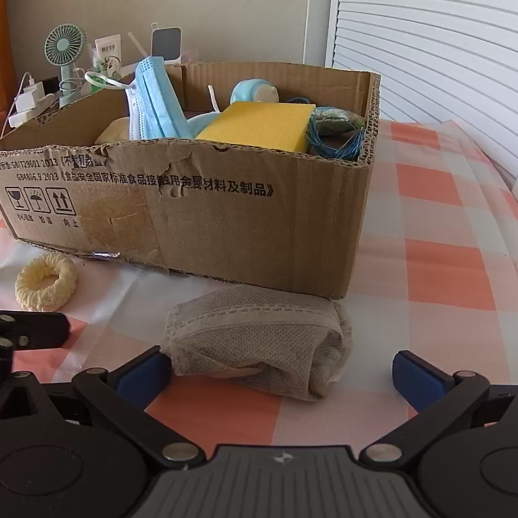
If something is placed just right of the cream scrunchie in the picture, is it on the side of the cream scrunchie that faces the yellow sponge?
=> yes
Sorting the cream scrunchie and the yellow sponge by pixel x in ascending order, which comes first, the cream scrunchie or the yellow sponge?
=> the cream scrunchie
If you index the photo as a matrix with rows counted from the top, does the cream scrunchie sit in a later row than the yellow sponge?
=> yes
